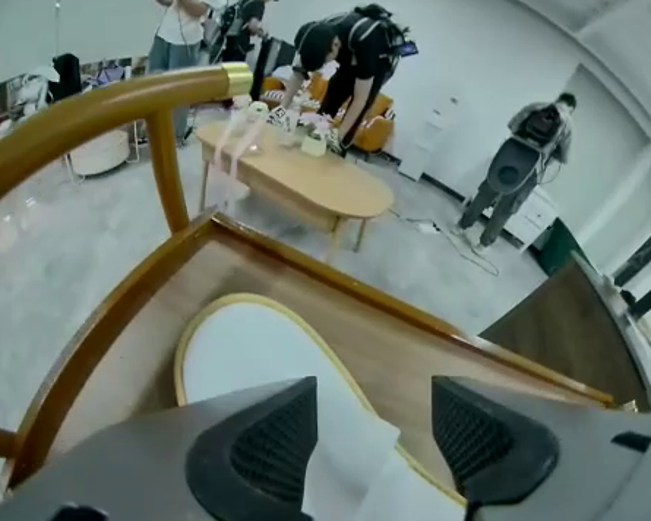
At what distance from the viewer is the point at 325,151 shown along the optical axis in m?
1.075

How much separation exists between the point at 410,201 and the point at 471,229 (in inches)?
30.56

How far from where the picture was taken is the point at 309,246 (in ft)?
4.080

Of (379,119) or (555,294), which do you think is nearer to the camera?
(555,294)

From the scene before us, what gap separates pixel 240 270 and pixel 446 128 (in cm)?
276.2

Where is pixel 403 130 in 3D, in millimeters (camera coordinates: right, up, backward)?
(916, 1663, -2476)

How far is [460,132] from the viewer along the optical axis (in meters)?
2.127

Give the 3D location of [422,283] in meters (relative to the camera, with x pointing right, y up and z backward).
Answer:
(0.583, -0.137, -1.251)

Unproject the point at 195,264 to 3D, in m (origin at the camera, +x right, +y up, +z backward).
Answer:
(-0.114, -0.002, -0.188)

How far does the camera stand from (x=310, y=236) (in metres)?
1.301

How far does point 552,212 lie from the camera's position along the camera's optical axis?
1.725 metres

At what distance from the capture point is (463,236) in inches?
72.87

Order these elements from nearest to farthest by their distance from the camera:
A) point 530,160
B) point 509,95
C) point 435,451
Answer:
point 435,451 < point 530,160 < point 509,95

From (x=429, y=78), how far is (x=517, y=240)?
2.281 meters

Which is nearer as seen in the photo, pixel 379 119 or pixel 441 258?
pixel 441 258

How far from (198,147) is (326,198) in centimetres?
161.1

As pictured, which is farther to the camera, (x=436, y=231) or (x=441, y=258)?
(x=436, y=231)

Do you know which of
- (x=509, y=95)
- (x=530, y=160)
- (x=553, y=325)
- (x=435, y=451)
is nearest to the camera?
(x=435, y=451)

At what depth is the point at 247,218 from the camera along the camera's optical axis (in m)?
1.268

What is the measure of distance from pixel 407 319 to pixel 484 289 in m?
1.644

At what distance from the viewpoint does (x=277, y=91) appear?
2.442 metres

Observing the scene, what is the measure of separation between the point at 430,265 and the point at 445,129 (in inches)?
69.68

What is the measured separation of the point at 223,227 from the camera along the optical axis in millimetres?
209
